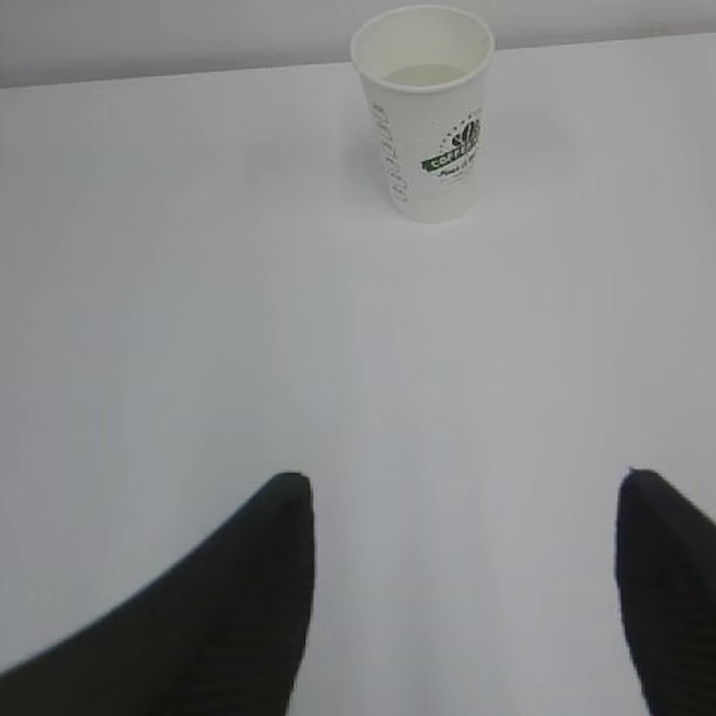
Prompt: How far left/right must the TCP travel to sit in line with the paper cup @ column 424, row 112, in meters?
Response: Left 0.021m

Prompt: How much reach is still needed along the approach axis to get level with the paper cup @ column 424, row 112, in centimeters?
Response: 34.3cm

